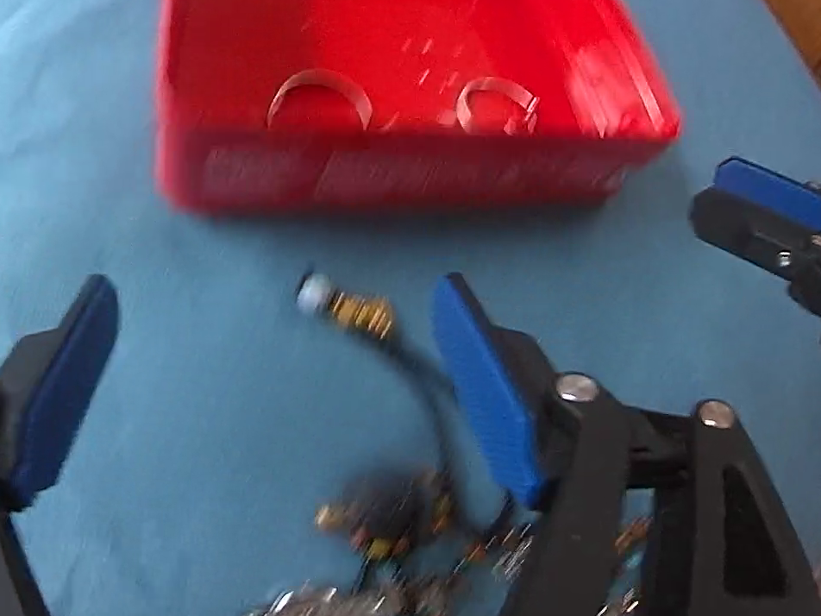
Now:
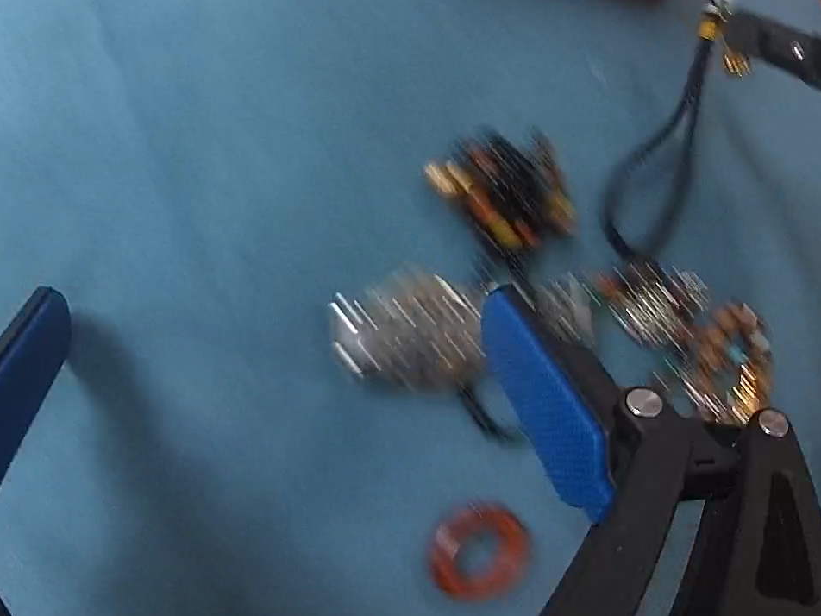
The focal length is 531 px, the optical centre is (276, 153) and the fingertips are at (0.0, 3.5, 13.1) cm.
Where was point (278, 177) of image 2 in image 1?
[191, 529]
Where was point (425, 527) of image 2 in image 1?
out of view
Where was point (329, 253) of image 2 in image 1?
[234, 577]
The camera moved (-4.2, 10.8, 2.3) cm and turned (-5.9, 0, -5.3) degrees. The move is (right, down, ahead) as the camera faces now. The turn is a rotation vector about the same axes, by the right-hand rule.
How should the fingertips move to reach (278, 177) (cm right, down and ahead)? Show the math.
In image 1: (191, 529)
Lens distortion: too large to triangulate
Estimated depth ≈ 14.4 cm
Right of the camera = (x - centre x) · depth / focal length = (278 - 276) · 14.4 / 531 = 0.1 cm
Down from the camera = (y - centre y) · depth / focal length = (177 - 153) · 14.4 / 531 = 0.7 cm
Offset = (right, down, depth) - fingertips = (0.1, 0.7, 14.4) - (0.0, 3.5, 13.1) = (0.1, -2.8, 1.3) cm
Between the fingers? no
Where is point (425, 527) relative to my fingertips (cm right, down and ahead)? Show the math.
In image 1: out of view, so can't triangulate
Estimated depth ≈ 11.1 cm
Right of the camera ≈ 4.0 cm
Down from the camera ≈ 9.9 cm
Offset = (right, down, depth) - fingertips = (4.0, 9.9, 11.1) - (0.0, 3.5, 13.1) = (4.0, 6.4, -2.0) cm
Between the fingers? no
